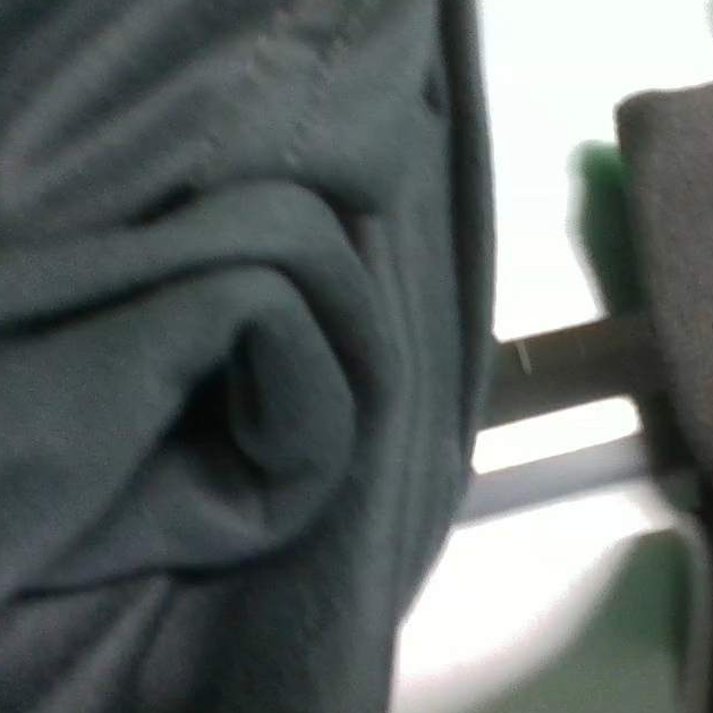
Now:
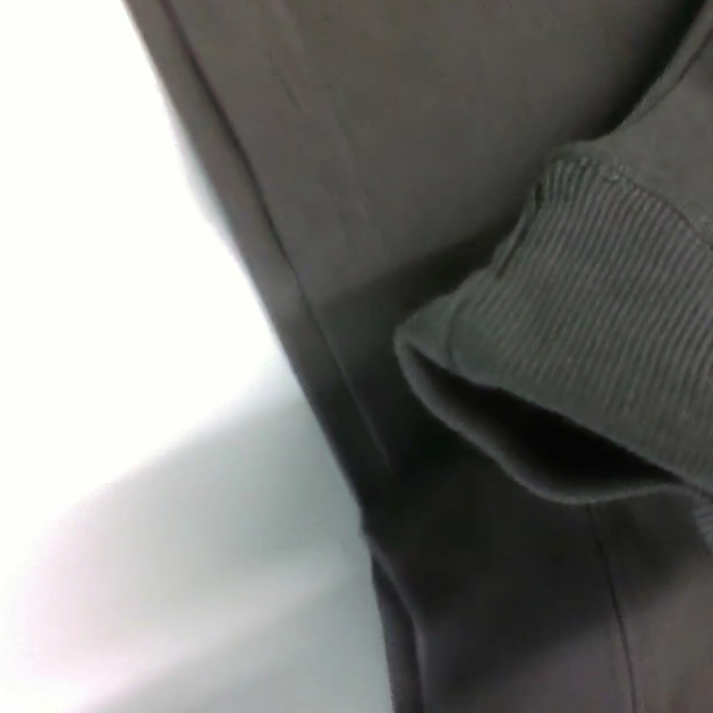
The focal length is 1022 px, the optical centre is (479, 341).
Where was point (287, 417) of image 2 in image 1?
out of view
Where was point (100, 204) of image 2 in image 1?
out of view
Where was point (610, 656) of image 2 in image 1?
out of view
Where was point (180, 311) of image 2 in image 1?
out of view
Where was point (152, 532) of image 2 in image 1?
out of view
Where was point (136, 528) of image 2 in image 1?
out of view
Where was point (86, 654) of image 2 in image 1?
out of view
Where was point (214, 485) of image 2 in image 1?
out of view
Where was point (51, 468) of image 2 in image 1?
out of view
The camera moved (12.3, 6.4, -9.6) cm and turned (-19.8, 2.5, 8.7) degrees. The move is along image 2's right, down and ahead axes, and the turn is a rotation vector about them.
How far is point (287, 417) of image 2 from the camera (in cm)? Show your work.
Match in image 1: out of view, so can't triangulate
Estimated depth ≈ 23.2 cm
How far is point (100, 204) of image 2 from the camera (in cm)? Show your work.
Match in image 1: out of view, so can't triangulate
Estimated depth ≈ 22.1 cm
